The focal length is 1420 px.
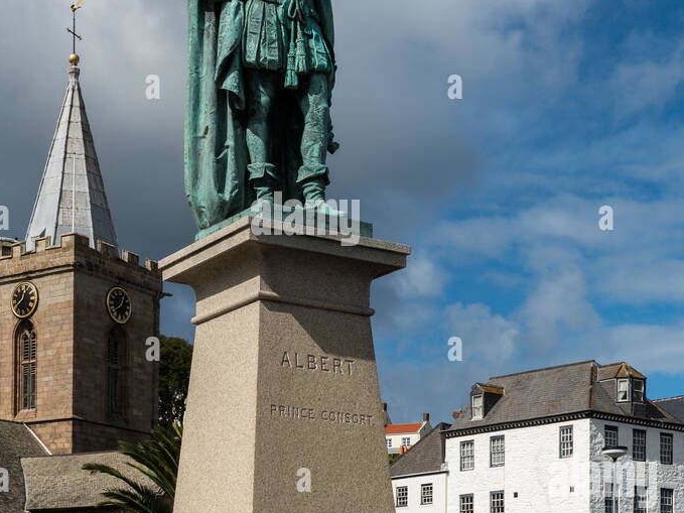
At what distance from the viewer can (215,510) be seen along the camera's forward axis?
9.99 metres

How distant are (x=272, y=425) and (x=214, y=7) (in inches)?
139

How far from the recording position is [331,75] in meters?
11.2

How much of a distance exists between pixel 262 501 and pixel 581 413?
50.9m

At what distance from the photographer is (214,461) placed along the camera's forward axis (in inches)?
400

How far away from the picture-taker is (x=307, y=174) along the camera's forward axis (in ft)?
35.7

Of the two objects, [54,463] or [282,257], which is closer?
[282,257]

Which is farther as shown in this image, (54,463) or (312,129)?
(54,463)

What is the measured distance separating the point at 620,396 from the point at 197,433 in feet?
172

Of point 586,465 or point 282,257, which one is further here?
point 586,465

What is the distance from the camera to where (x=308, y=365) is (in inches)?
396

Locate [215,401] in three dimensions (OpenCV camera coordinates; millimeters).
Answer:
(-928, 1060, 10324)

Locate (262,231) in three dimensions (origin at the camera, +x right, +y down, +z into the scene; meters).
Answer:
(-0.56, -0.18, 9.98)

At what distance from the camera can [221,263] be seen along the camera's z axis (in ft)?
34.4

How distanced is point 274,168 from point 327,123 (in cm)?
55

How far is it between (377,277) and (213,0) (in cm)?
258

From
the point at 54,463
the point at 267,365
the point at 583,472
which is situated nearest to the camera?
the point at 267,365

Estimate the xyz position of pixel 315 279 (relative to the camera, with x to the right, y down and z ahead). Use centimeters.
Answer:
(-19, 17, 1029)

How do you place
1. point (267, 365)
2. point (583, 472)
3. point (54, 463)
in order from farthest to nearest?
point (54, 463), point (583, 472), point (267, 365)

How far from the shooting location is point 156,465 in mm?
28480

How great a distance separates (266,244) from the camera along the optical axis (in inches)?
394

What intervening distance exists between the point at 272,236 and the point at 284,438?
55.9 inches

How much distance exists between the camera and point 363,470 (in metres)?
10.1
